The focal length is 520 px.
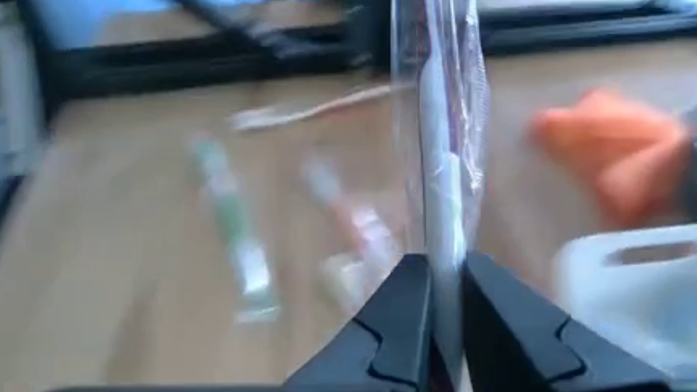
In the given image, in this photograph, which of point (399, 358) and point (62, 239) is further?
point (62, 239)

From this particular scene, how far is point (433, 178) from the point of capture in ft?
0.371

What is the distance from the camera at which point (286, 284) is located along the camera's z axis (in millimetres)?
387

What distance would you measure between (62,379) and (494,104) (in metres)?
0.424

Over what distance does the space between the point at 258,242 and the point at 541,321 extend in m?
0.358

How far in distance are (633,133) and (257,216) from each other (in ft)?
1.080

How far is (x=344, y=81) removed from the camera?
55.6 cm

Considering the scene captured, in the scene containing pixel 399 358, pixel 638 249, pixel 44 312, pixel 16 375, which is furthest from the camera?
pixel 44 312

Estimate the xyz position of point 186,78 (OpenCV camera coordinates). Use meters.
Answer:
(-0.169, -0.125, 0.566)

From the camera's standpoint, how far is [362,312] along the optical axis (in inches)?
3.03

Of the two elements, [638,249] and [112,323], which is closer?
[638,249]

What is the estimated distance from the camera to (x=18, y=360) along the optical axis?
0.363 m

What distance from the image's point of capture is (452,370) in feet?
0.305

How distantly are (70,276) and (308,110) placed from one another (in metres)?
0.250

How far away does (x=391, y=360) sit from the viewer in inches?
2.47

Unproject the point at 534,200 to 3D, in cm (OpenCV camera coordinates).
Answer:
(15.7, 0.4, 42.4)

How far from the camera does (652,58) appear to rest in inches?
21.78

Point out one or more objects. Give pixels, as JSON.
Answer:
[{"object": "clear-wrapped toothbrush", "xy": [436, 241]}]
